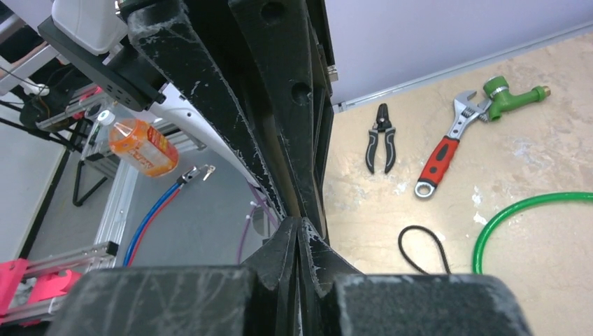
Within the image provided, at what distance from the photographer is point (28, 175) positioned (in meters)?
2.31

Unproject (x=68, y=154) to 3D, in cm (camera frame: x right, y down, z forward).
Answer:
(-211.7, -16.1, 272.3)

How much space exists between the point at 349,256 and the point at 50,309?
655 mm

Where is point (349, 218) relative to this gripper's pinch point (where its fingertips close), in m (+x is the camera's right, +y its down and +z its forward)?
(0.088, 0.059, 0.410)

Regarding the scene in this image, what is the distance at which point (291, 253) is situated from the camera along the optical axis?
0.312 feet

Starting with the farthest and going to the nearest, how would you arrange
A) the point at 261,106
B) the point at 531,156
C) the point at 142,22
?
the point at 531,156 → the point at 261,106 → the point at 142,22

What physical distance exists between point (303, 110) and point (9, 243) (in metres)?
2.85

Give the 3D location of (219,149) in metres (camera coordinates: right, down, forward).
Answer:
(-0.121, -0.033, 0.443)

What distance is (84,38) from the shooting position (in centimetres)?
31.0

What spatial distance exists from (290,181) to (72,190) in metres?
2.89

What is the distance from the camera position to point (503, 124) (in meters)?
0.55

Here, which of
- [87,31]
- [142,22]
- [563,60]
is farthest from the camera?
[563,60]

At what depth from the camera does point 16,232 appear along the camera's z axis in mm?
2129

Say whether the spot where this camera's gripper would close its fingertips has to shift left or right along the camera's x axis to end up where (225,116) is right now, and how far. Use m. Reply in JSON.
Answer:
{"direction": "left", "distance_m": 0.030}

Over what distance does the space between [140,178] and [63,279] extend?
0.28 m

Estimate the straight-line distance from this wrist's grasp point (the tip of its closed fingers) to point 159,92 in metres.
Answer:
0.31

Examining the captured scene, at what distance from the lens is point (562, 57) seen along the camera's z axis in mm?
582

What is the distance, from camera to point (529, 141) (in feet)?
1.70

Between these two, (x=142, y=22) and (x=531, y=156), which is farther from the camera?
(x=531, y=156)

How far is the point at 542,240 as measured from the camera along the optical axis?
43.4cm

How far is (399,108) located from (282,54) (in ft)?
1.95

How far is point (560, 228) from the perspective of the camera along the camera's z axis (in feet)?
1.43

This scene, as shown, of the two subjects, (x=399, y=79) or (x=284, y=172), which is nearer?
(x=284, y=172)

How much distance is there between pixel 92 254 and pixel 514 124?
3.041ft

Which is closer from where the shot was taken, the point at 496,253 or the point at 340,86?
the point at 496,253

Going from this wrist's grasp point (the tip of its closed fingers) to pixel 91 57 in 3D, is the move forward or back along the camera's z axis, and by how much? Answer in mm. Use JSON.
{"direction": "forward", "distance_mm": 183}

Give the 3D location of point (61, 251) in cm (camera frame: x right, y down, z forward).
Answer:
(-162.8, 53.6, 202.6)
